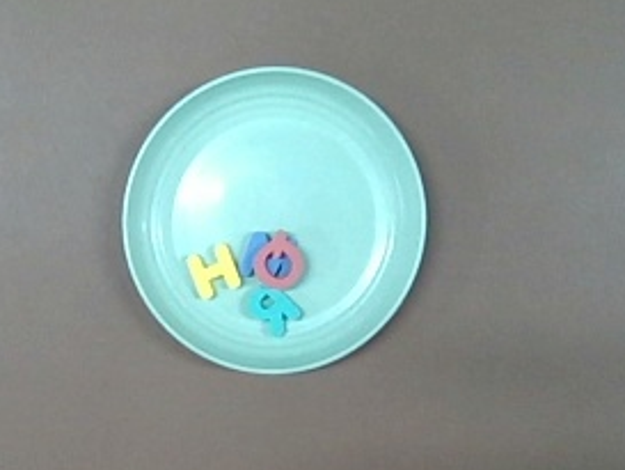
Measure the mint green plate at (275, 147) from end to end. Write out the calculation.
True span ~ 20.0 cm
Edge pixels: (273, 67), (273, 372)
Span in pixels = 372 - 67 = 305 px
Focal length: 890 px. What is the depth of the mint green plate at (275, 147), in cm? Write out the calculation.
Depth = focal length * true span / span in pixels = 890 * 20.0 / 305 = 58.4 cm
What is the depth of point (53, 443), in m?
0.645
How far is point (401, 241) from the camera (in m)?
0.591
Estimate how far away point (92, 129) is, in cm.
60.9
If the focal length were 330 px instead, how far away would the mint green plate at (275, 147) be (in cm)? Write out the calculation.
Depth = focal length * true span / span in pixels = 330 * 20.0 / 305 = 21.6 cm
